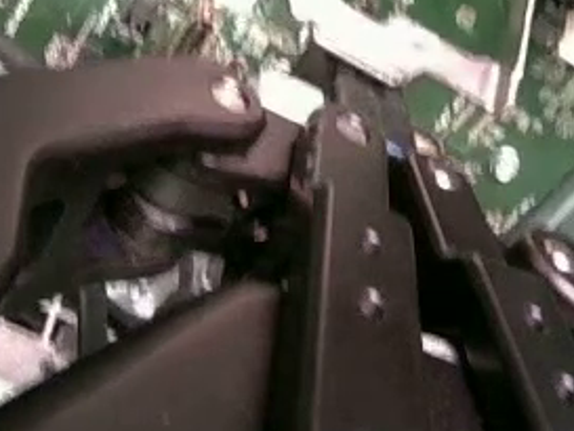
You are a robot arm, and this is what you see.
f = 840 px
- Order the surface at column 221, row 154 and the surface at column 551, row 24 by distance to the camera: which is closest?
= surface at column 221, row 154
- Is the camera closer to the surface at column 364, row 240 than to the surface at column 457, row 70? Return a boolean.
= True
- Where along the depth axis is the surface at column 91, row 120, counting from the camera (centimetres)?
= 9.7
- Tell me how far into the scene the surface at column 186, row 36 sits, measured from the camera. Measure in centimetres.
= 19.2
- Give the 3D distance separating the surface at column 221, row 154 and the surface at column 104, row 278. Measure in centimetres.
= 2.3
